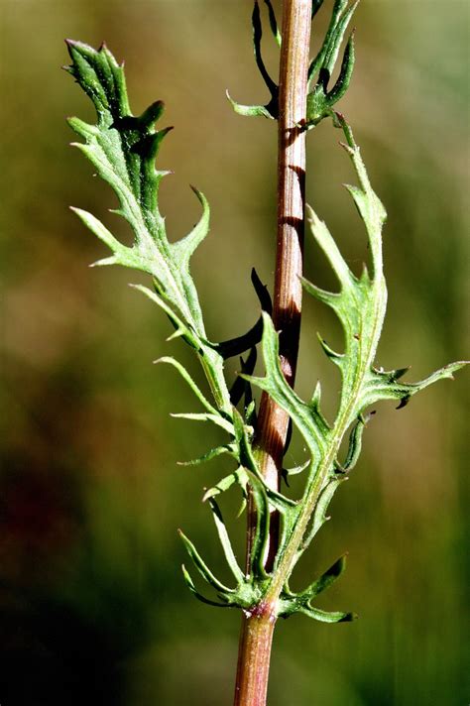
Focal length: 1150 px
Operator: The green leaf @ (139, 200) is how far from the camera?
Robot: 12.1 cm
